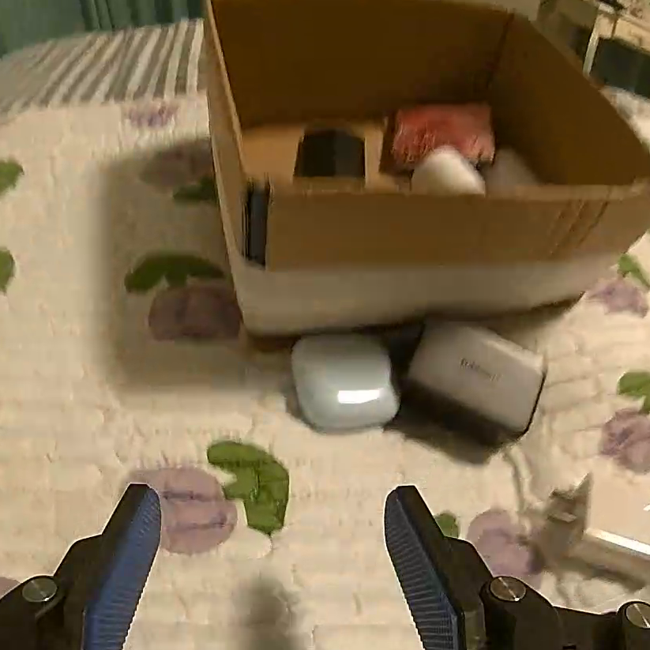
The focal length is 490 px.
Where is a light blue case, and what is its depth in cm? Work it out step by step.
Location: (343, 380)
Endpoints: (293, 390), (392, 374)
Apparent size = √((392 − 293)² + (390 − 374)²) = 100 px
Actual size ≈ 4.5 cm
Distance from the camera = focal length × actual size ÷ apparent size = 490 × 4.5 ÷ 100 = 22.1 cm
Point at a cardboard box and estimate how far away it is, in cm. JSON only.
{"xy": [455, 227], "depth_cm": 16.4}
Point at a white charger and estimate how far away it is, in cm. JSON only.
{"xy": [596, 534], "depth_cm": 16.1}
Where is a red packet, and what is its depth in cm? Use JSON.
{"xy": [443, 130], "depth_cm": 28.0}
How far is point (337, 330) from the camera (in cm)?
22.4
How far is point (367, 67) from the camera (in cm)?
27.4
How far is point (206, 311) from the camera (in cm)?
23.8
